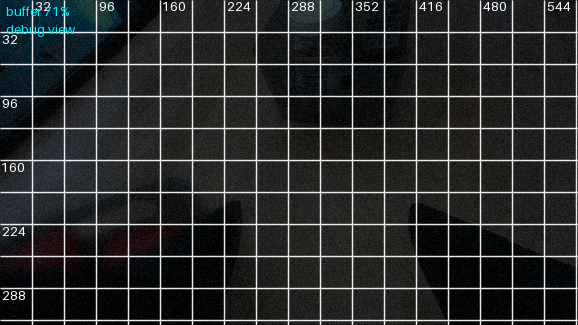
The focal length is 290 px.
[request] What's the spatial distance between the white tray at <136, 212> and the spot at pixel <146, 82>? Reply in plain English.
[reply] They're about 216 mm apart.
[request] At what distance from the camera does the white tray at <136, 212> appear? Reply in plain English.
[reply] Around 282 mm.
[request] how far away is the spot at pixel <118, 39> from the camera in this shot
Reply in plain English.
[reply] It's 491 mm away.
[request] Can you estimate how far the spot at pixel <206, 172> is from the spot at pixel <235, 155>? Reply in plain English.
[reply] Roughly 33 mm in a straight line.
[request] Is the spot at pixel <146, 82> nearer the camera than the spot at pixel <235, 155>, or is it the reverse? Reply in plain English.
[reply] The spot at pixel <235, 155>, by the look of it.
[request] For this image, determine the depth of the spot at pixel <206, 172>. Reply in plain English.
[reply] Somewhere near 297 mm.
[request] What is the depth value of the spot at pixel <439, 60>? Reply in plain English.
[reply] Somewhere near 340 mm.
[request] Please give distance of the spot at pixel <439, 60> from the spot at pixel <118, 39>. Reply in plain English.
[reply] I'd say 499 mm.
